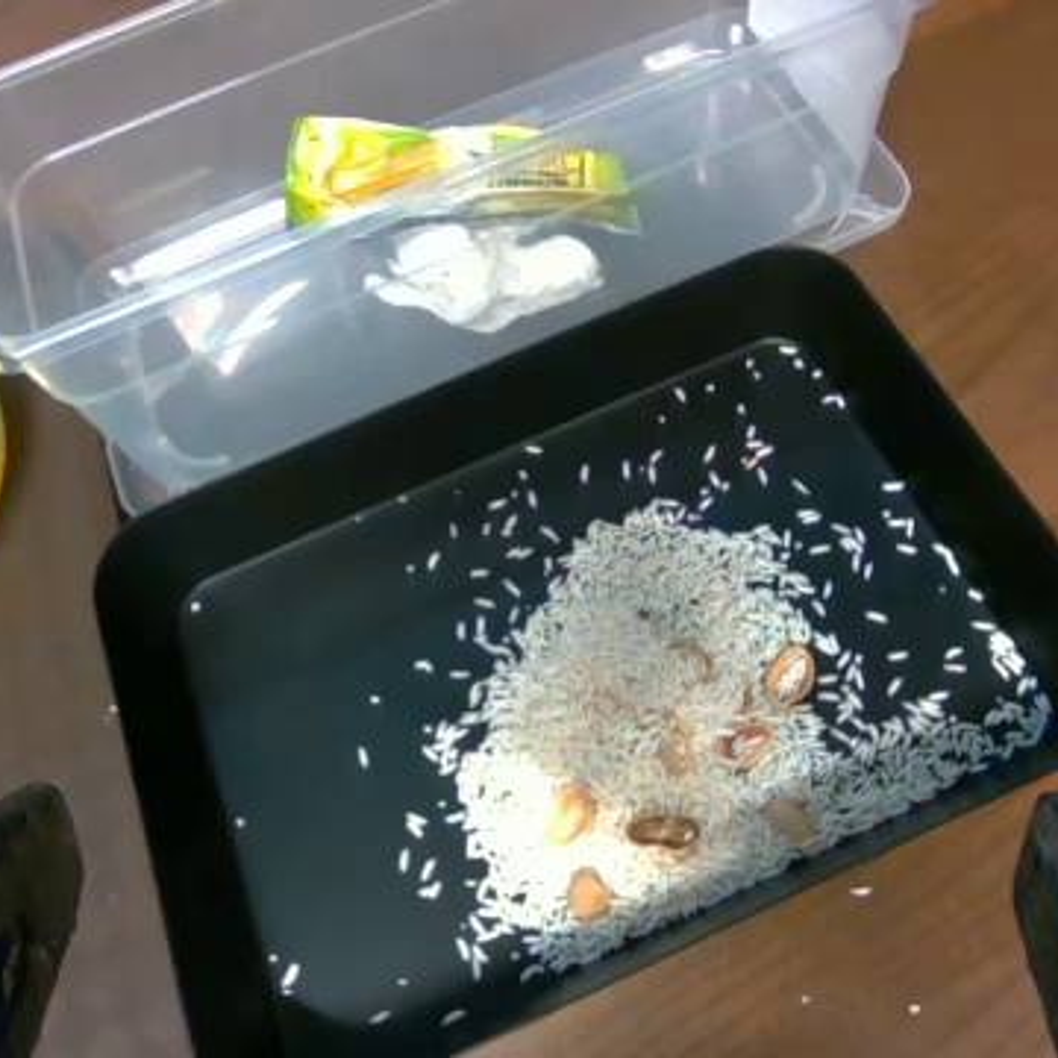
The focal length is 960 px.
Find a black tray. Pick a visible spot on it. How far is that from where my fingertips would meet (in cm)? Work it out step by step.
Where the fingertips would meet: at (532, 875), depth ≈ 9.5 cm
Black tray: at (286, 545), depth ≈ 33.7 cm
Ahead = object depth - fingertip depth = 33.7 - 9.5 = 24.2 cm
Right of the fingertips ≈ -8.7 cm
Down from the fingertips ≈ -2.8 cm
Distance = √(ahead² + right² + down²) = √(24.2² + (-8.7)² + (-2.8)²) = 25.9 cm
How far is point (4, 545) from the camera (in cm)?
35.4
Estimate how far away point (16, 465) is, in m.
0.369
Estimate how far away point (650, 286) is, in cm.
35.1
